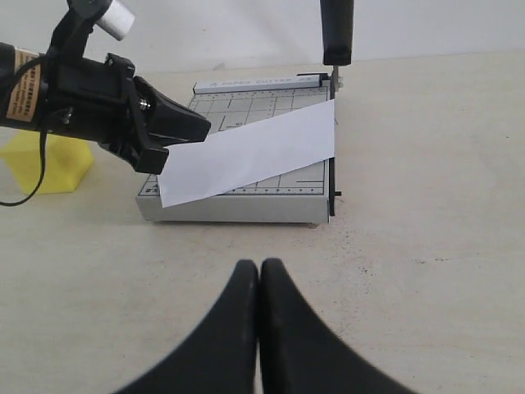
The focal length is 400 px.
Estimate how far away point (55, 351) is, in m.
0.303
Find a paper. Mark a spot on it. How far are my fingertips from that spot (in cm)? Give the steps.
Where the fingertips would meet: at (259, 287), depth ≈ 12.0 cm
Paper: at (235, 158), depth ≈ 40.0 cm
Ahead = object depth - fingertip depth = 40.0 - 12.0 = 28.0 cm
Right of the fingertips ≈ -2.4 cm
Down from the fingertips ≈ -5.4 cm
Distance = √(ahead² + right² + down²) = √(28.0² + (-2.4)² + (-5.4)²) = 28.6 cm
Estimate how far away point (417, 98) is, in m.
0.516
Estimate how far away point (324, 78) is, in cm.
50.4
